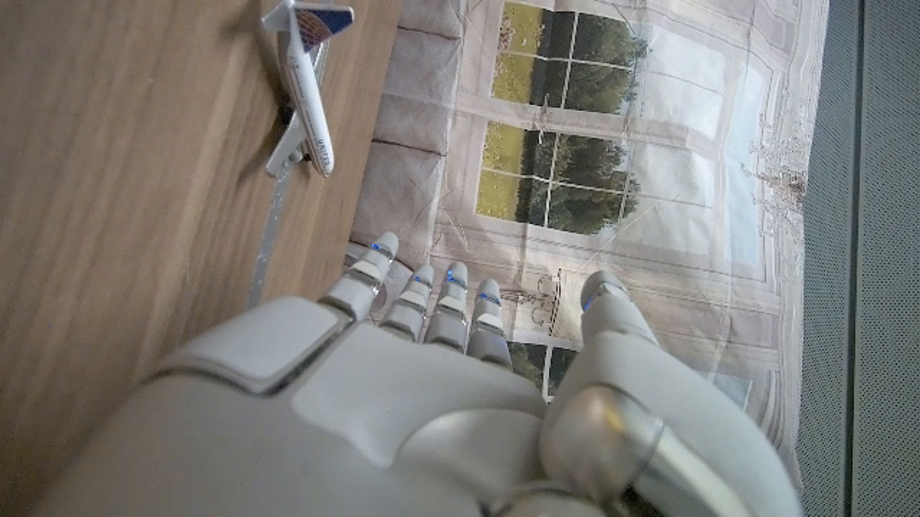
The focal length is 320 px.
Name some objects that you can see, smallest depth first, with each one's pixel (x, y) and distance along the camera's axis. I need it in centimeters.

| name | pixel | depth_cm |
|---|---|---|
| toy airplane | [302, 28] | 16.5 |
| printed fabric backdrop | [663, 145] | 55.0 |

